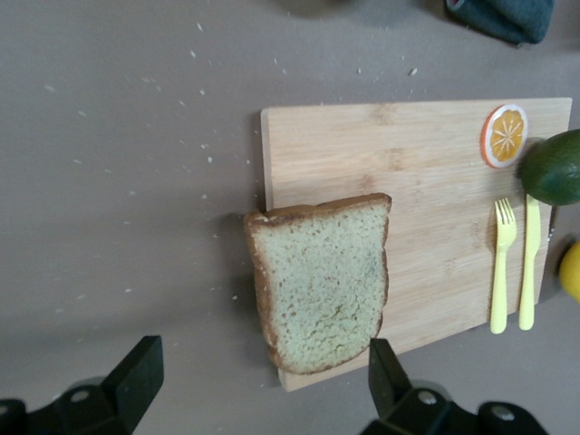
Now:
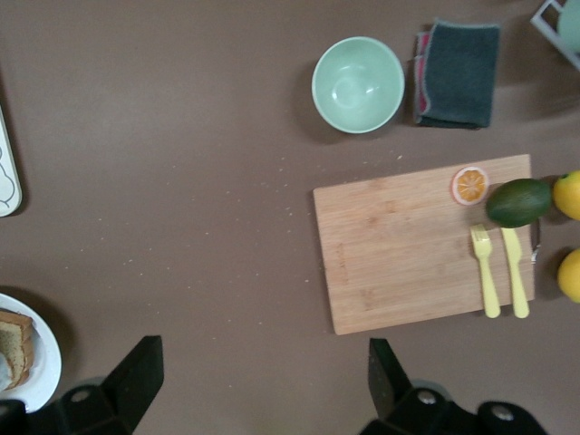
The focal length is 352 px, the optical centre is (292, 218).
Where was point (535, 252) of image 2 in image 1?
[549, 240]
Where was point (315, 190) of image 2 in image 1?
[268, 112]
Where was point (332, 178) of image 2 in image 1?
[299, 93]
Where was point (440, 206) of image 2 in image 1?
[464, 165]
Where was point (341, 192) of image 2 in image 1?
[318, 121]
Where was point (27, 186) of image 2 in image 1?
out of view
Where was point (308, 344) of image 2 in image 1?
[231, 413]
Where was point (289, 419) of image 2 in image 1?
out of view
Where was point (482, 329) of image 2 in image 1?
[475, 348]
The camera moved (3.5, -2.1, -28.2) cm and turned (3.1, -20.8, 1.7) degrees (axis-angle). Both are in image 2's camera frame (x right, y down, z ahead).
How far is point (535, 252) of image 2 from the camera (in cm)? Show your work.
Match in image 1: (549, 240)
Lens distortion: small
With the camera's turn undone = (549, 240) rotated by (-3.1, 20.8, -1.7) degrees = (837, 261)
Parallax in x = 837 − 535 = 302 px
Pixels from centre = 837 − 292 = 545 px
Depth = (focal length × move right − pixels from centre × move ahead) / parallax = (352 × 3.5 − 545 × (-28.2)) / 302 = (1232 − (-15369)) / 302 = 16601 / 302 = 55.0 cm
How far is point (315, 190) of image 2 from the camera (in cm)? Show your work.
Match in image 1: (268, 112)
Lens distortion: small
With the camera's turn undone = (268, 112) rotated by (-3.1, 20.8, -1.7) degrees = (395, 128)
Parallax in x = 395 − 315 = 80 px
Pixels from centre = 395 − 292 = 103 px
Depth = (focal length × move right − pixels from centre × move ahead) / parallax = (352 × 3.5 − 103 × (-28.2)) / 80 = (1232 − (-2904.6)) / 80 = 4136.6 / 80 = 51.7 cm
